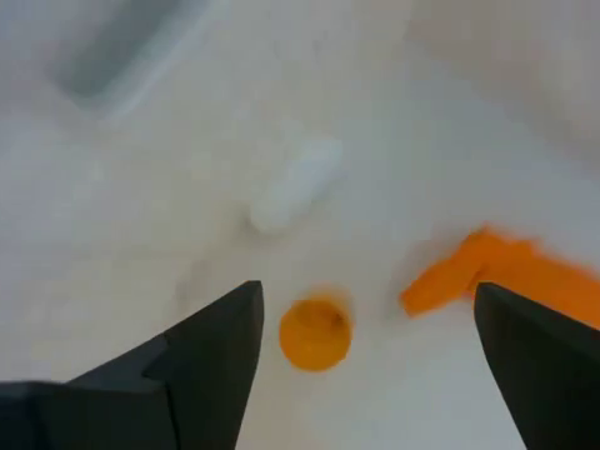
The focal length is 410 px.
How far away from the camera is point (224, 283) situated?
0.310 metres

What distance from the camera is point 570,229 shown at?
0.278 m

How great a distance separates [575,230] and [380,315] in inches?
6.13

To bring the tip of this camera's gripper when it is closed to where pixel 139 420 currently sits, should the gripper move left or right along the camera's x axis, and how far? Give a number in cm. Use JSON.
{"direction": "left", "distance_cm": 4.0}

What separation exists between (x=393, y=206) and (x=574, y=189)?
0.136 m

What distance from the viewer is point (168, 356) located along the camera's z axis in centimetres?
6.7

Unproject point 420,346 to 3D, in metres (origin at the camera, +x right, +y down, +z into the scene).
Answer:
(0.090, 0.091, 0.294)

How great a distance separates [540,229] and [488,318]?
228 millimetres

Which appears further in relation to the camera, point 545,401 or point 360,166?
point 360,166

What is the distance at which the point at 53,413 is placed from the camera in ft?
0.127

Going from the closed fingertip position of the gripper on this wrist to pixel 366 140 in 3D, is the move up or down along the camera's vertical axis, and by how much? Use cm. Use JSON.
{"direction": "up", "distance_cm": 8.5}

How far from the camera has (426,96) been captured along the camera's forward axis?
308 mm

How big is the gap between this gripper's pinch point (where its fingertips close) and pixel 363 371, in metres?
0.209

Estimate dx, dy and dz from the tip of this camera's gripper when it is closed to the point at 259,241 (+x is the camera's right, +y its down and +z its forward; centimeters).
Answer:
(-5.0, -0.7, 20.2)

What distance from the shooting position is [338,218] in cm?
30.4

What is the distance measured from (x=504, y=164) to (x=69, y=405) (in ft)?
1.030

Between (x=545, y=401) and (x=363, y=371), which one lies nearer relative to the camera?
(x=545, y=401)

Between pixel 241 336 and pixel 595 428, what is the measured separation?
6.6cm

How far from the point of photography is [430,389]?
0.949 feet

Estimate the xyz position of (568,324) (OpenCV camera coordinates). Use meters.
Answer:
(0.053, 0.020, 0.075)

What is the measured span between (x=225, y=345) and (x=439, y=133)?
27.2 centimetres

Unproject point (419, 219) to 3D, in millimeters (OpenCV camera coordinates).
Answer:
(90, -4, 297)

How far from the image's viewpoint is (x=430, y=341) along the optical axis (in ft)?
0.962

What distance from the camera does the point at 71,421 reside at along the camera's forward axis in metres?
0.041
